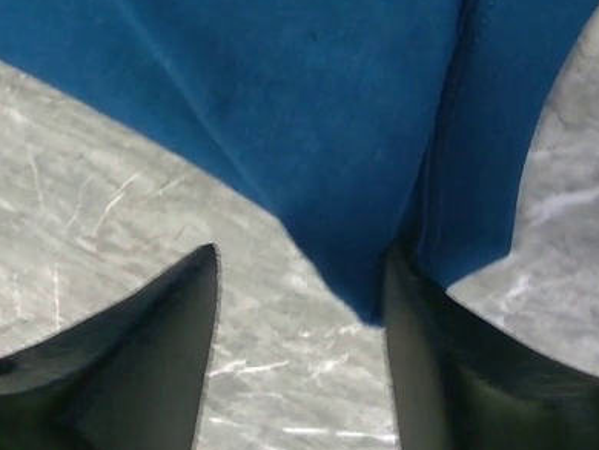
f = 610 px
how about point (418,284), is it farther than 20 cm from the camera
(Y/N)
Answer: N.
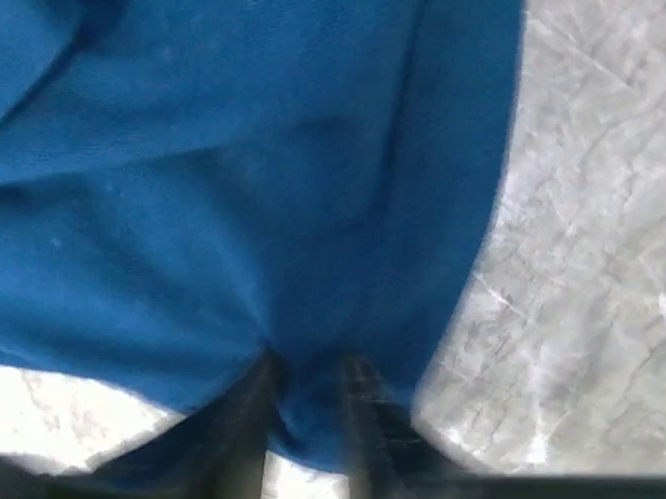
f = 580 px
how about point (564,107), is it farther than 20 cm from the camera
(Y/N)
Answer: N.
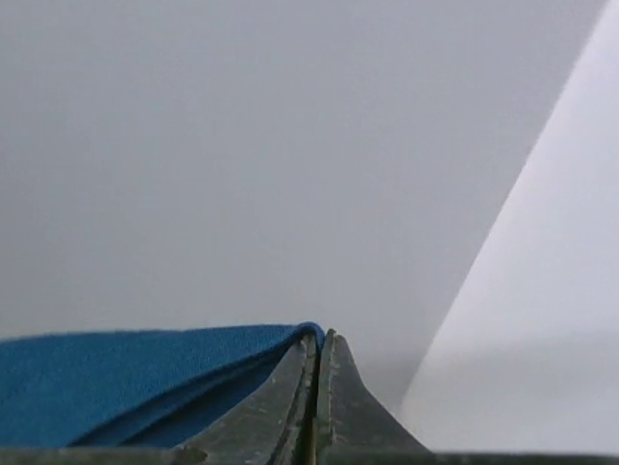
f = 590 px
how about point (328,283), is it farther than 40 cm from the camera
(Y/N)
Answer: Y.
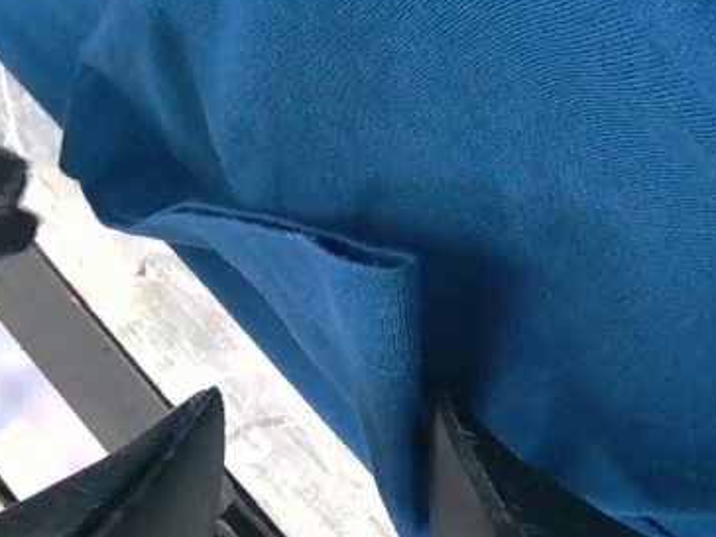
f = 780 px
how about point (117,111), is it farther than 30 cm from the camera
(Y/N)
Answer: N.
